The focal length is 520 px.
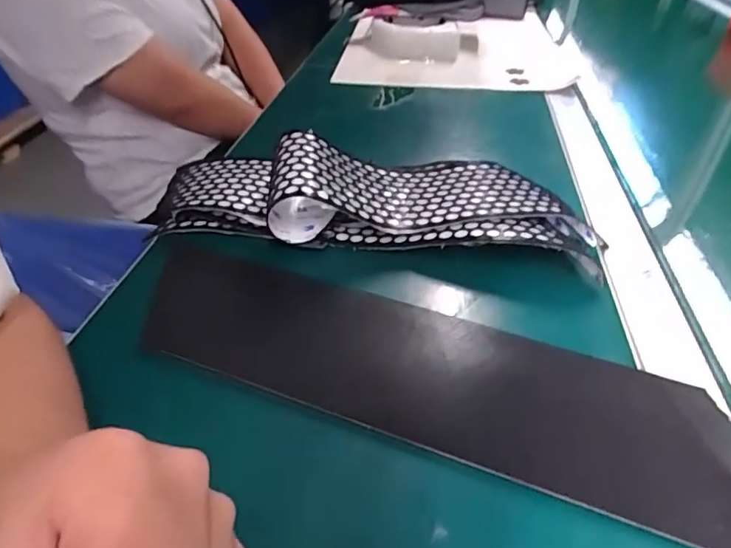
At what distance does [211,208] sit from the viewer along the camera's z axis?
409 mm

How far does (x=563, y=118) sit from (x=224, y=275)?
544 millimetres

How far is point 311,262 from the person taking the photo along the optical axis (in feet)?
1.26

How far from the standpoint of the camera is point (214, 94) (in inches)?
30.25

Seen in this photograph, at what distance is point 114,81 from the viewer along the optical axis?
842 millimetres

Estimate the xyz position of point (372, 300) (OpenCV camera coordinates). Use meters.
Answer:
(0.005, 0.018, 0.345)

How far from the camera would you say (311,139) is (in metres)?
0.41

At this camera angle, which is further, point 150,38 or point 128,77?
point 128,77

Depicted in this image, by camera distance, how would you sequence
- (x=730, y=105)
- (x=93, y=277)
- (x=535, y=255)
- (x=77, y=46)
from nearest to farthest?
(x=535, y=255) < (x=77, y=46) < (x=93, y=277) < (x=730, y=105)

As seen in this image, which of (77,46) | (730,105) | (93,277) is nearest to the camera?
(77,46)

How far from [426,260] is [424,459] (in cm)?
16.4

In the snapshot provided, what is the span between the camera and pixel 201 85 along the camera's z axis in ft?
2.50

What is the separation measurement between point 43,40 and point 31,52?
0.03 meters

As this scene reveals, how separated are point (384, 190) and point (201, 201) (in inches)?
5.72

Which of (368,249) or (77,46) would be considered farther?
(77,46)

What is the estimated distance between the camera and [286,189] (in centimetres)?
37.0

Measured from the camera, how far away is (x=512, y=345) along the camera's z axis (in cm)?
31.9

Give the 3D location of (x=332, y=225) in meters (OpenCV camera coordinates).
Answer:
(-0.026, -0.038, 0.411)

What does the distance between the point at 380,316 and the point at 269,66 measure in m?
0.78

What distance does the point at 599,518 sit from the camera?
23.9 centimetres

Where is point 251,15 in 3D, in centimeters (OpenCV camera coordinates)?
(-18.8, -42.5, 85.9)

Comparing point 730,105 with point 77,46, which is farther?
point 730,105

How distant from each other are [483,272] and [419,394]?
0.10m
